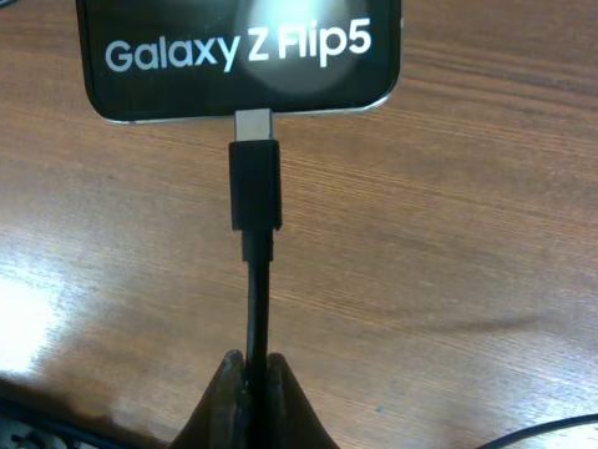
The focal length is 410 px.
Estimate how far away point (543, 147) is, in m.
0.274
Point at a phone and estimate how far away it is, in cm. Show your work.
Location: (187, 57)
Edge pixels: (82, 61), (400, 61)
Size in the image = 400 − 82 = 318 px
Physical size ≈ 6.9 cm
Distance from the camera = focal length × physical size / size in the image = 410 × 6.9 / 318 = 8.9 cm
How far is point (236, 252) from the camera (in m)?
0.322
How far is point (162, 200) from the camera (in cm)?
33.7
